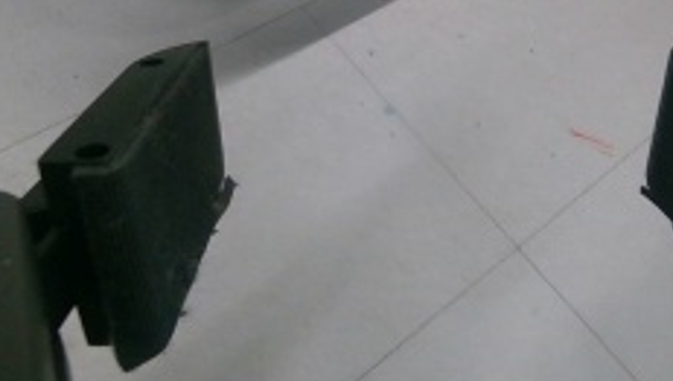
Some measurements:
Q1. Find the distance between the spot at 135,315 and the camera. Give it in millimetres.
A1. About 83 millimetres from the camera.

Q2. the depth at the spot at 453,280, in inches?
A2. About 6.0 inches.

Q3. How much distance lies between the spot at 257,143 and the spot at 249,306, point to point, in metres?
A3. Approximately 0.042 metres.

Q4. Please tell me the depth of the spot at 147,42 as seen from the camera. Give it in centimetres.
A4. Roughly 17.6 centimetres from the viewpoint.

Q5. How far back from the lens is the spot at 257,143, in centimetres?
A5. Roughly 16.5 centimetres from the viewpoint.

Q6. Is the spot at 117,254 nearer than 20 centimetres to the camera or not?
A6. Yes

